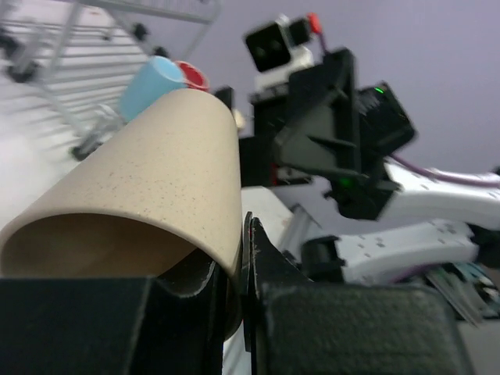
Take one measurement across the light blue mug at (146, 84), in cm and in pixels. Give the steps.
Actual size ≈ 11.4 cm
Opposite edges: (119, 102), (177, 66)
Apparent size = √((177 - 119)² + (102 - 66)²) = 68 px
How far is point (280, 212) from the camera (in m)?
0.775
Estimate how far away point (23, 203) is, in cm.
37.0
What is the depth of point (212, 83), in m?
0.777
